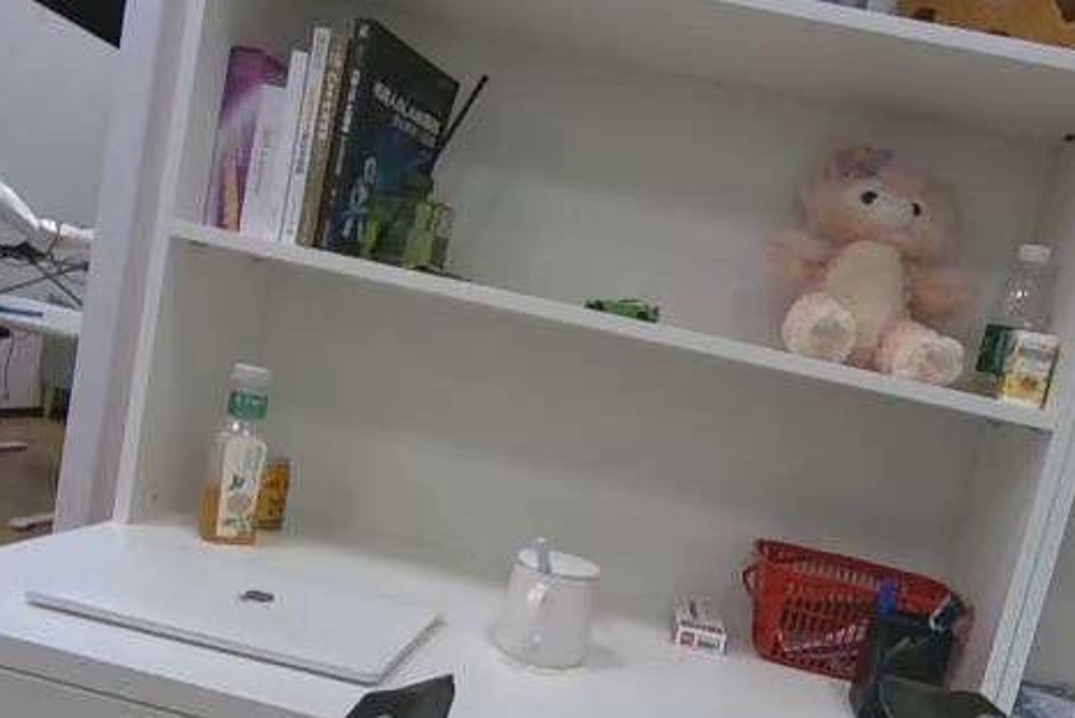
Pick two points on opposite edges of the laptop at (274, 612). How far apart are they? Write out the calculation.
Real span ~ 31.0 cm
Edges: (90, 569), (416, 646)
Span in the image = sqrt((416 - 90)**2 + (646 - 569)**2) = 335 px
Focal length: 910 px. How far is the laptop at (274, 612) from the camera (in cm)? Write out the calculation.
Distance = focal length * real span / span in the image = 910 * 31.0 / 335 = 84.2 cm
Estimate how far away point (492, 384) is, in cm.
120.0
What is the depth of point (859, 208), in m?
1.038
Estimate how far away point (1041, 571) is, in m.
0.930
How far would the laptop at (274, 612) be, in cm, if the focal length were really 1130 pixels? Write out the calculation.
Distance = focal length * real span / span in the image = 1130 * 31.0 / 335 = 104.6 cm
